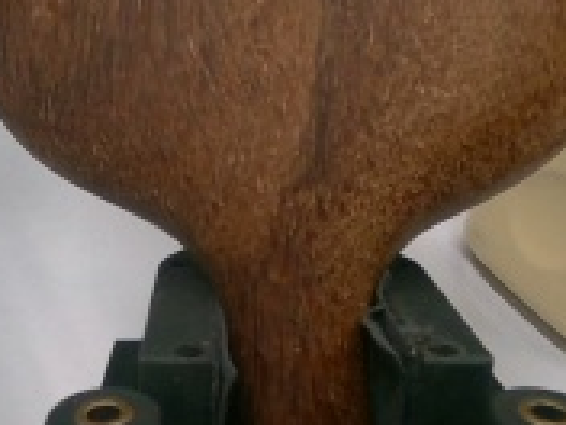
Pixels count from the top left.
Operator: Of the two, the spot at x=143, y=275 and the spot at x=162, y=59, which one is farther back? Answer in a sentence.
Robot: The spot at x=143, y=275 is farther.
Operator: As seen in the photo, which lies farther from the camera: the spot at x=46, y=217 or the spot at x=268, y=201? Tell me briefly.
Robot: The spot at x=46, y=217, I'd say.
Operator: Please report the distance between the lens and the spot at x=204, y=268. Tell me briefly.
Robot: Roughly 8.8 cm from the viewpoint.
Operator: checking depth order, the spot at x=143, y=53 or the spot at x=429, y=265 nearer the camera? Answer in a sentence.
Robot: It looks like the spot at x=143, y=53 is nearer.
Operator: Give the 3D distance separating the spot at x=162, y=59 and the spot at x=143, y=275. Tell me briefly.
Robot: Roughly 17.1 cm.
